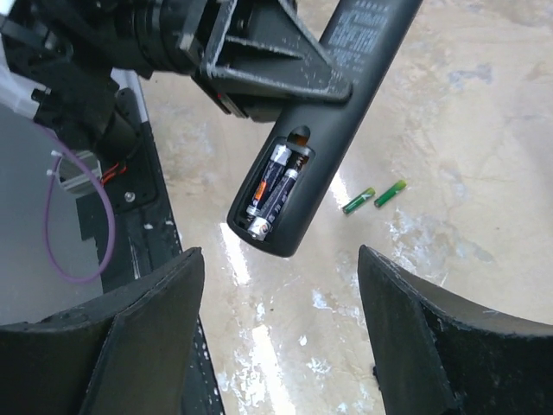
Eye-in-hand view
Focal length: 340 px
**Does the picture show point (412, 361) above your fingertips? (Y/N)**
N

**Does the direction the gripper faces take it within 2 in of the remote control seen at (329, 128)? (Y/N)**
Y

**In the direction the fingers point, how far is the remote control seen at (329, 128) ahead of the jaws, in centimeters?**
7.4

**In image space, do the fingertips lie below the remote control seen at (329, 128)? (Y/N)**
Y

